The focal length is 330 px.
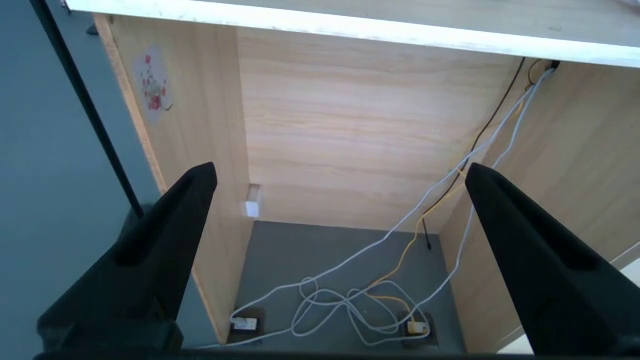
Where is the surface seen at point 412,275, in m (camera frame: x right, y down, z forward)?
(0.320, 0.294, 1.182)

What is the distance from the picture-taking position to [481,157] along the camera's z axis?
1024mm

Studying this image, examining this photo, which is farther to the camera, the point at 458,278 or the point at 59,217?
the point at 59,217

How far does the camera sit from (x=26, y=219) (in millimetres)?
1231

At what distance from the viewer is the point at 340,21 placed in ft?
0.956

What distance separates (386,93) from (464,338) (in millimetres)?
792

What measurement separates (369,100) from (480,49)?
1.960 feet

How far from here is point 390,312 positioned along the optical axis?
1.098 meters

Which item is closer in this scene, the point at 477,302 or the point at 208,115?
the point at 208,115

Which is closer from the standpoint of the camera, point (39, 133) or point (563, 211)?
point (563, 211)

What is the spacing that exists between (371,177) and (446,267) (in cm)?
43.9

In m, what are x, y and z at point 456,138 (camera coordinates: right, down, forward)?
(0.392, -0.150, 0.975)

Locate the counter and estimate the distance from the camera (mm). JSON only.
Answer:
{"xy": [349, 24], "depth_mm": 292}

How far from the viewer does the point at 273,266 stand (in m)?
1.159

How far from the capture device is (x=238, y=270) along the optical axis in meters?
1.069

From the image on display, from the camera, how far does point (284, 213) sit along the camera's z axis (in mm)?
1236

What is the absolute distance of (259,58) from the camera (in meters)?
0.813

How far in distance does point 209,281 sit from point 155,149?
39.7 cm
